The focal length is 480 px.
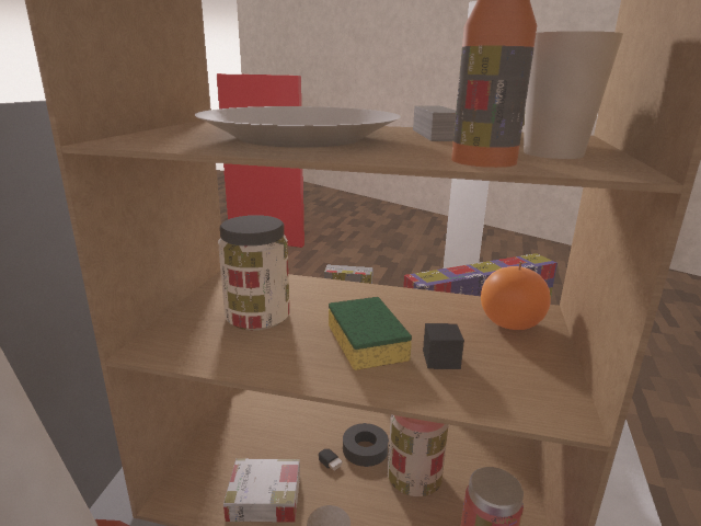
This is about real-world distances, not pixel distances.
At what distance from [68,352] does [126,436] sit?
1.446 ft

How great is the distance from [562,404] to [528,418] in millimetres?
43

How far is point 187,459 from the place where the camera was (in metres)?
0.678

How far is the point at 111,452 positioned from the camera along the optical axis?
1049 millimetres

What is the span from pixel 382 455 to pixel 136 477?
1.046ft

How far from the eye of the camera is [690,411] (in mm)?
1803

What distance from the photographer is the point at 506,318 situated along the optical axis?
557 millimetres

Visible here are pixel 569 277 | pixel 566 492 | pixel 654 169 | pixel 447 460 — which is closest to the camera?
pixel 654 169

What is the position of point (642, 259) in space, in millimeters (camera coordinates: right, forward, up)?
(229, 378, 3)

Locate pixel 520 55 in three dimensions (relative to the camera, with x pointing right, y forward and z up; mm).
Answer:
(121, 341, 147)

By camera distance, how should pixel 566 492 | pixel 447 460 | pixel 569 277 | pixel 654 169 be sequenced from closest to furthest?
pixel 654 169
pixel 566 492
pixel 569 277
pixel 447 460

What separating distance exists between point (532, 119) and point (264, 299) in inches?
13.21

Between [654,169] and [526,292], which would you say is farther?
[526,292]

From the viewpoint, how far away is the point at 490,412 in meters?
0.443

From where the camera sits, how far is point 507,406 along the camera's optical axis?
453mm

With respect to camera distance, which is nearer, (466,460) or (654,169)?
(654,169)

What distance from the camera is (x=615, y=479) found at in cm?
66.6

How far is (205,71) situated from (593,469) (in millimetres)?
638

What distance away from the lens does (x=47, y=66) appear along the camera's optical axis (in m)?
0.403

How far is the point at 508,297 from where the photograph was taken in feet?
1.801

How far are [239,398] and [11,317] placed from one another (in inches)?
15.42

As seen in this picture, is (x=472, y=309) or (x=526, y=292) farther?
(x=472, y=309)

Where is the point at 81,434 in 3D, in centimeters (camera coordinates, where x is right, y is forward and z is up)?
(-53.6, 96.1, -34.2)
